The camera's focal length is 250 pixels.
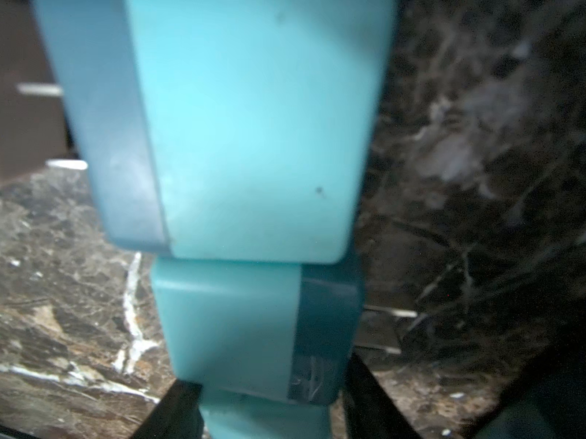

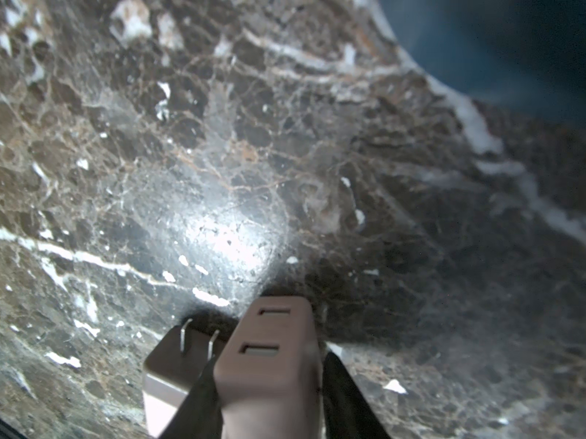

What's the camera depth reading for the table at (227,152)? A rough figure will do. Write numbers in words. nine centimetres
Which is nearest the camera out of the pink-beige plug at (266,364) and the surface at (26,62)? the pink-beige plug at (266,364)
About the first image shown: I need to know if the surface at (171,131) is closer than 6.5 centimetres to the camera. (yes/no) yes
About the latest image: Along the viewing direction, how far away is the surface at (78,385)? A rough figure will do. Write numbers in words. sixteen centimetres
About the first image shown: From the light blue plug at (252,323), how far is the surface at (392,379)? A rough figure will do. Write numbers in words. eight centimetres
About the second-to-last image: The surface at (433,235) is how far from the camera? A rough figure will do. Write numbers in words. seven centimetres
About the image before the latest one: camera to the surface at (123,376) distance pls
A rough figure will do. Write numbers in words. eleven centimetres
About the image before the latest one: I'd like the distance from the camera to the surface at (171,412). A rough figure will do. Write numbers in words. six centimetres
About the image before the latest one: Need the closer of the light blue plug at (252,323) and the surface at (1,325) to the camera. the light blue plug at (252,323)
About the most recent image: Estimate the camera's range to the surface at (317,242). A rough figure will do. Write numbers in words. nine centimetres
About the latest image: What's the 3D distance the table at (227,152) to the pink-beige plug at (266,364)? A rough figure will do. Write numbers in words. seven centimetres
